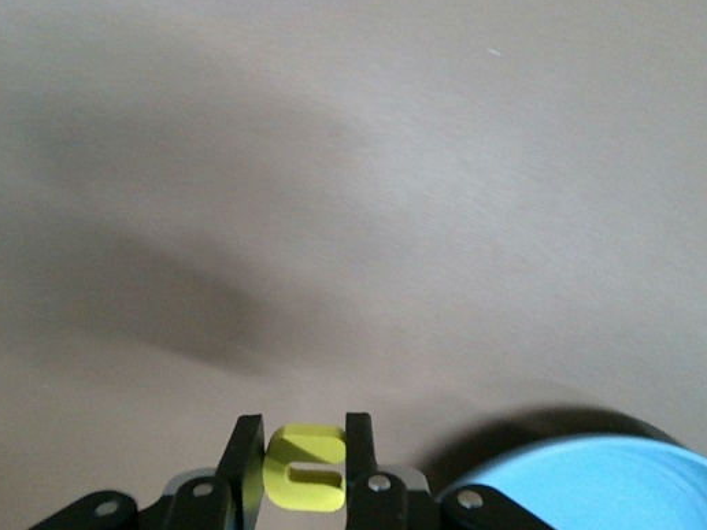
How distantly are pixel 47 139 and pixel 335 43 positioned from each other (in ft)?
0.395

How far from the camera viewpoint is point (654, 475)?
0.829ft

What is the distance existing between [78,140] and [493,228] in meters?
0.174

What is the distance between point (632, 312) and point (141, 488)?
23.6 cm

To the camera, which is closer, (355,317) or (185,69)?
(185,69)

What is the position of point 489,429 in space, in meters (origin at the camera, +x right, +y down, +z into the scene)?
(0.063, 0.076, 0.249)

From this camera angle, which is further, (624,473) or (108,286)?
(624,473)

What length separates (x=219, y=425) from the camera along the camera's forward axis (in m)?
0.237

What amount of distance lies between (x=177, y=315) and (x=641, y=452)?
0.215 metres

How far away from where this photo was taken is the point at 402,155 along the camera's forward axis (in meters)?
0.218

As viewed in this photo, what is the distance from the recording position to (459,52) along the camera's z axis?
0.210 metres

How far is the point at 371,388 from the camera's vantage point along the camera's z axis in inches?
9.43

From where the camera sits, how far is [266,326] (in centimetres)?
22.9

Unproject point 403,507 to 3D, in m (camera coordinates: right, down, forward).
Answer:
(0.010, 0.050, 0.112)

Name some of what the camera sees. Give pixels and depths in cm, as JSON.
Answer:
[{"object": "small yellow foam letter", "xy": [307, 475], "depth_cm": 14.8}]

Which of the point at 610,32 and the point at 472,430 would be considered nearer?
the point at 610,32

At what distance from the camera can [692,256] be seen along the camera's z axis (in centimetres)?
23.9

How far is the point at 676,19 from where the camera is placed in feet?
0.704
